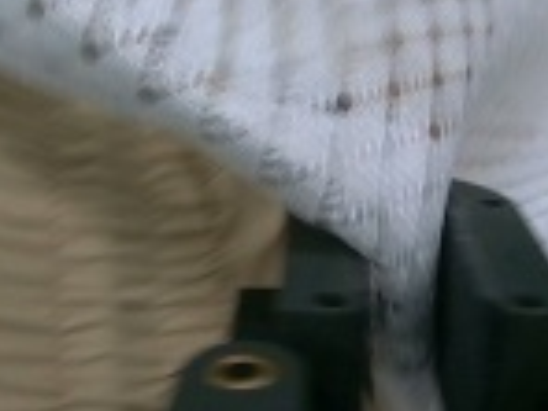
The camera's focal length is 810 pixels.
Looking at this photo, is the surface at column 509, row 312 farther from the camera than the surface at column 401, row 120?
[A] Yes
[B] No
[B]
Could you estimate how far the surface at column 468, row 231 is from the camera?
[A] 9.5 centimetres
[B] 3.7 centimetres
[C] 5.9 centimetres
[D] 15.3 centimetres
[A]
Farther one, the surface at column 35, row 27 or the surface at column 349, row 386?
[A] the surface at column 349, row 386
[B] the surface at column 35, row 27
[B]
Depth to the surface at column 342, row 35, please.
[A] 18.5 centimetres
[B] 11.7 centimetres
[B]
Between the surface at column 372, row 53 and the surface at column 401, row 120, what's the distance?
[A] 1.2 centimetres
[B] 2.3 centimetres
[A]
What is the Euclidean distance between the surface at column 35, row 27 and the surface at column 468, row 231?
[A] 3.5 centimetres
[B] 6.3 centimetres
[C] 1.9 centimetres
[B]
